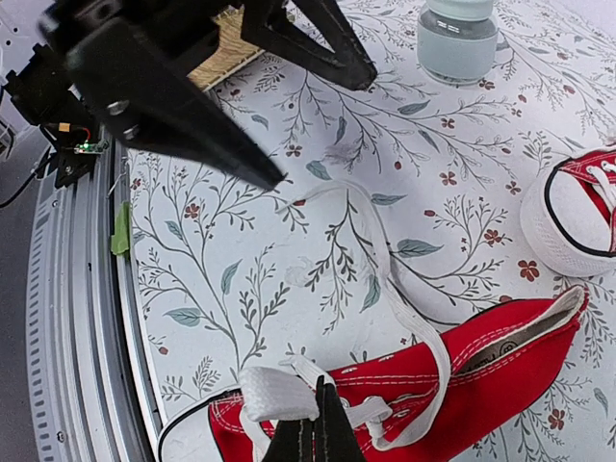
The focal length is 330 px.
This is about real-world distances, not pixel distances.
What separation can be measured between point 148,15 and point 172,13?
1.6 cm

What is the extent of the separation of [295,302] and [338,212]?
0.244 ft

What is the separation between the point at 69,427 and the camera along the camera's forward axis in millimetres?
195

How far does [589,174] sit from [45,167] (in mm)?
638

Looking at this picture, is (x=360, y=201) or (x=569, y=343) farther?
(x=360, y=201)

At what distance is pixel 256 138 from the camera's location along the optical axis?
0.30 meters

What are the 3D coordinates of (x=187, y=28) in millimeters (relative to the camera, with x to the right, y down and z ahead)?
(-54, -88, 119)

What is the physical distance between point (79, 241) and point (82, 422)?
0.19 meters

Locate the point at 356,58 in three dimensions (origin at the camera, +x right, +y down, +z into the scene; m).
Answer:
(0.018, -0.067, 0.116)

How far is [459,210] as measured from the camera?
22.4cm

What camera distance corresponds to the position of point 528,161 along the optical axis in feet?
0.75

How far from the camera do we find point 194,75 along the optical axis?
1.195ft

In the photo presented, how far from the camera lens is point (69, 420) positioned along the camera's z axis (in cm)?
19.9

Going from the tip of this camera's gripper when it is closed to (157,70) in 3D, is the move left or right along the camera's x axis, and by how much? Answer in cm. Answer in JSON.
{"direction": "left", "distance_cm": 4.4}

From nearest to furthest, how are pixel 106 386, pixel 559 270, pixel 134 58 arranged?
1. pixel 134 58
2. pixel 559 270
3. pixel 106 386

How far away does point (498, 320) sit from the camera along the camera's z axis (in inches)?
5.33

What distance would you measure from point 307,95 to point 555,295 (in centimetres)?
28.5

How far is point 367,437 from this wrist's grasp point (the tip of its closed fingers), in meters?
0.06

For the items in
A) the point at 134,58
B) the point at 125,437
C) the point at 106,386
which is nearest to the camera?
the point at 134,58

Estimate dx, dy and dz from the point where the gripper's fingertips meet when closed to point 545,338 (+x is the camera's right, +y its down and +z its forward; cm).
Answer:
(11.0, -0.1, 2.8)

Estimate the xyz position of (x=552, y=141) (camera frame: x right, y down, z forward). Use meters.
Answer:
(0.221, -0.079, 0.234)

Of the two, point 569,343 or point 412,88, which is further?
point 412,88

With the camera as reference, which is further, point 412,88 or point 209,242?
point 412,88

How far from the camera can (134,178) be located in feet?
1.03

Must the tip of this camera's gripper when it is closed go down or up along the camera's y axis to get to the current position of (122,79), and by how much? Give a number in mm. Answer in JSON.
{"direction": "up", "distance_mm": 94}

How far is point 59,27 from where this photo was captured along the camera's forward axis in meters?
0.07
